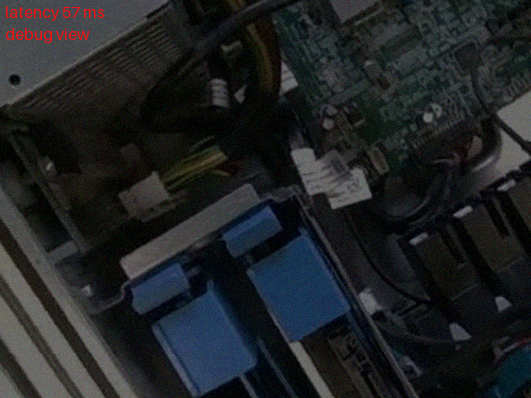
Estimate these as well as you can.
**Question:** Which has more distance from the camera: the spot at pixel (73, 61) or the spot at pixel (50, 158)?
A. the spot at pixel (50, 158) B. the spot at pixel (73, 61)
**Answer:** A. the spot at pixel (50, 158)

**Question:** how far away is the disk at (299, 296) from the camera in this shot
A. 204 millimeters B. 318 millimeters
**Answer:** A. 204 millimeters

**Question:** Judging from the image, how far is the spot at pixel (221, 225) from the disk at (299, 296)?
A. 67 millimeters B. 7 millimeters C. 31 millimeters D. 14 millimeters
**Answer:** C. 31 millimeters

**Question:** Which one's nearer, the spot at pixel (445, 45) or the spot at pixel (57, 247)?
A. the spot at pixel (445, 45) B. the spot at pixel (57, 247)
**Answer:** B. the spot at pixel (57, 247)

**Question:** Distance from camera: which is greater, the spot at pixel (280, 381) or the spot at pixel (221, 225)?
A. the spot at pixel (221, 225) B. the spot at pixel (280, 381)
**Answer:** B. the spot at pixel (280, 381)

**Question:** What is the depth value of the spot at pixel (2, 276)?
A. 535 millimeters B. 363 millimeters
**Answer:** B. 363 millimeters

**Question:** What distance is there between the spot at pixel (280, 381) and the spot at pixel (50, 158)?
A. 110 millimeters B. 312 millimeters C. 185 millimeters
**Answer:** A. 110 millimeters

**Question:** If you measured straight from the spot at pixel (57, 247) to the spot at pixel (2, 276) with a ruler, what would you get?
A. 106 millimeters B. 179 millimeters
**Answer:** B. 179 millimeters

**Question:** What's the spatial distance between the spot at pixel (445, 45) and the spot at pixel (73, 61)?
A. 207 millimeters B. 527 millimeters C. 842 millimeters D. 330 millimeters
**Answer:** A. 207 millimeters

